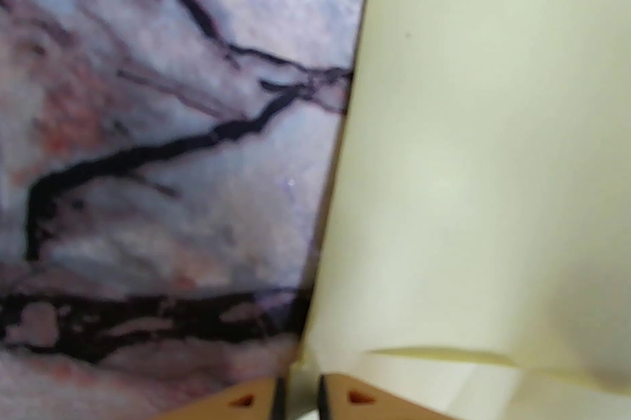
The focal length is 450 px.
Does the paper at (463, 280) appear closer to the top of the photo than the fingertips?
yes

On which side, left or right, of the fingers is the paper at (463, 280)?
right

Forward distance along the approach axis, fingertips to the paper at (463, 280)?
~1.7 cm

